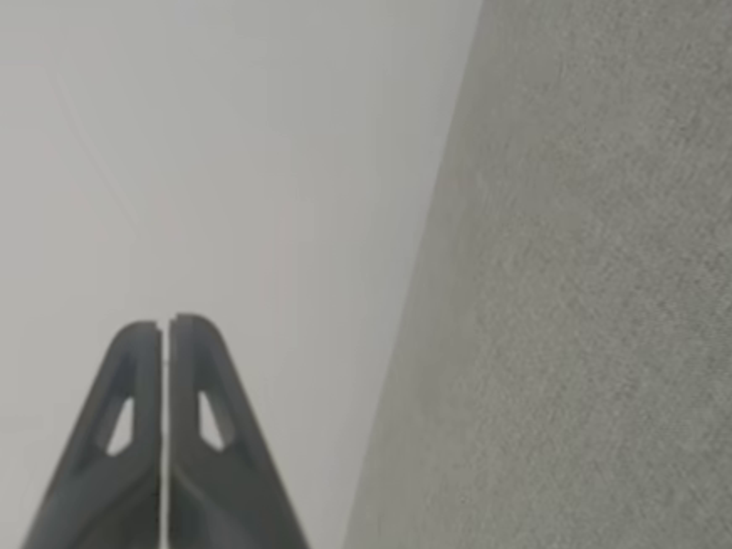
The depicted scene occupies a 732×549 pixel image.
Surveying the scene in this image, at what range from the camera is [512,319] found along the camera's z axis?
12.68 inches

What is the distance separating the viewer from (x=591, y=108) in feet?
0.89

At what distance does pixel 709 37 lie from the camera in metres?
0.22

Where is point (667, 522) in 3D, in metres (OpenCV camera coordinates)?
(0.072, 0.061, 0.236)

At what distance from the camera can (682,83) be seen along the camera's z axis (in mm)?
230

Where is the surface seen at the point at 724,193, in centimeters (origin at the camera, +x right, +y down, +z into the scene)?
(8.1, -2.0, 21.6)

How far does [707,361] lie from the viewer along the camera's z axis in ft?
0.73

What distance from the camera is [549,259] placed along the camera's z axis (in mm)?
296

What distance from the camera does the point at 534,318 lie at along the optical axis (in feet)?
1.00

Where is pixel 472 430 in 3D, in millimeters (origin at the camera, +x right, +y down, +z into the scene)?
(40, 62, 358)

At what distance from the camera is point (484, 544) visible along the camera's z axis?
1.122 ft

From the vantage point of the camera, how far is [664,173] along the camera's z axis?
236 millimetres
